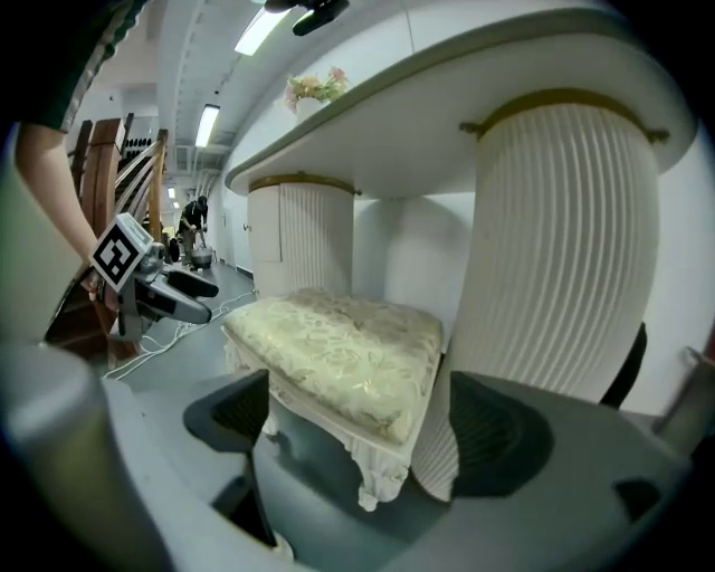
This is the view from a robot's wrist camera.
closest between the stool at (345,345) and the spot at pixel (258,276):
The stool at (345,345)
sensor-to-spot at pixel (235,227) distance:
228.5cm
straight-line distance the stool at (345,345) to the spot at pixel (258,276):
46.9cm
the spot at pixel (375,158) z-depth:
31.7cm
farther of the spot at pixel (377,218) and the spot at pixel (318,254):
The spot at pixel (377,218)
